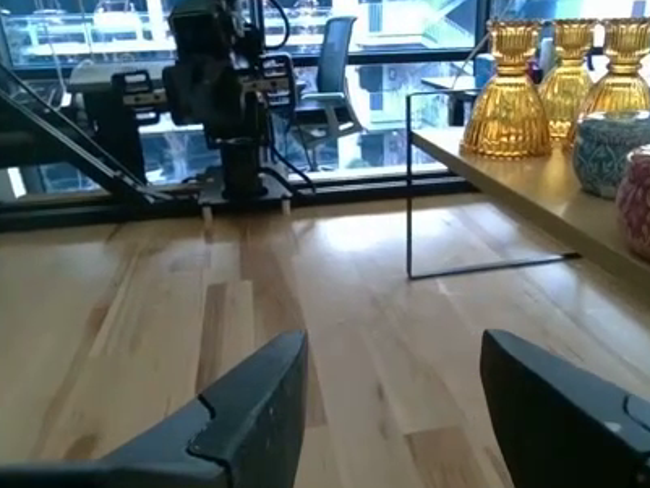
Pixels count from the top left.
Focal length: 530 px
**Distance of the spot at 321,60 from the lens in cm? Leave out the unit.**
328.8

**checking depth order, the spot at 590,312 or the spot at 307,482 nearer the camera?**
spot at 307,482

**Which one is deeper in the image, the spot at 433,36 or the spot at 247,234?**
spot at 433,36

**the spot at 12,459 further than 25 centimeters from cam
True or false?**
true

